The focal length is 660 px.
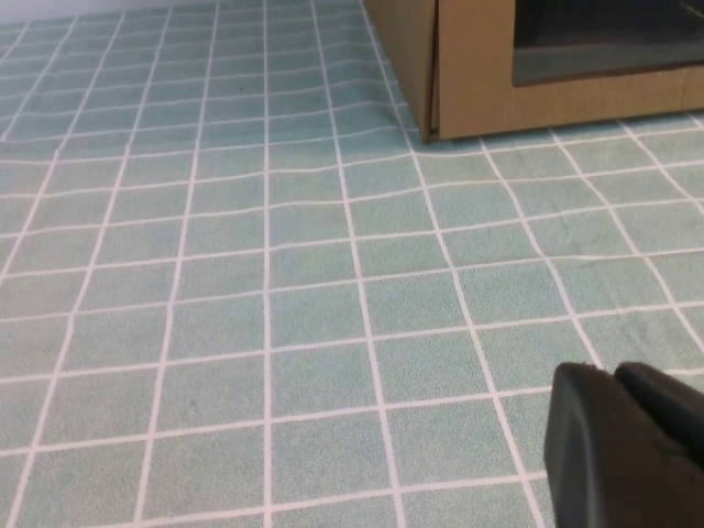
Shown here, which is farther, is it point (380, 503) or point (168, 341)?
point (168, 341)

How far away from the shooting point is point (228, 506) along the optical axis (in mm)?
248

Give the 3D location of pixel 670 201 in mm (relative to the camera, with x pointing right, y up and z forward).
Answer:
(180, 39, 373)

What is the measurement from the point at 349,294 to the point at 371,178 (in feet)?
0.347

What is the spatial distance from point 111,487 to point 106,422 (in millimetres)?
33

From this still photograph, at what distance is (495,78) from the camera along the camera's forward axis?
40.7 cm

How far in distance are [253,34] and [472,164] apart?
0.941 feet

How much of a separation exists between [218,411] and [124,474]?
0.043m

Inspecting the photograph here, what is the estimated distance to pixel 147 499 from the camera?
0.252 metres

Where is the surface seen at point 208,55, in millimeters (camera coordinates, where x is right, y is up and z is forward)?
(-117, 186, 574)

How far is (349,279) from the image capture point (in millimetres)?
340

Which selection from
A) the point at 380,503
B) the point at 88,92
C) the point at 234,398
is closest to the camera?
the point at 380,503

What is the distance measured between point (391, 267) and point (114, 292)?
143 mm

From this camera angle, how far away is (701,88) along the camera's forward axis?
0.429 m

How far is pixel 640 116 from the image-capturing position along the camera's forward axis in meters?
0.447

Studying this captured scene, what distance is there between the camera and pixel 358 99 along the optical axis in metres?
0.492

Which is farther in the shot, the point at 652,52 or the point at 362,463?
the point at 652,52

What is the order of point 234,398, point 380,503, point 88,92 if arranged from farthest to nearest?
1. point 88,92
2. point 234,398
3. point 380,503

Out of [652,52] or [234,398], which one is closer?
[234,398]

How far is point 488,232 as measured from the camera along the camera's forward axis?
0.362m

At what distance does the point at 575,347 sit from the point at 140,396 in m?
0.192

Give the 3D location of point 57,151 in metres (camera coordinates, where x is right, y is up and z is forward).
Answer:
(-0.197, 0.083, 0.461)

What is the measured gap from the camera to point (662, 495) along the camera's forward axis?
0.076 m
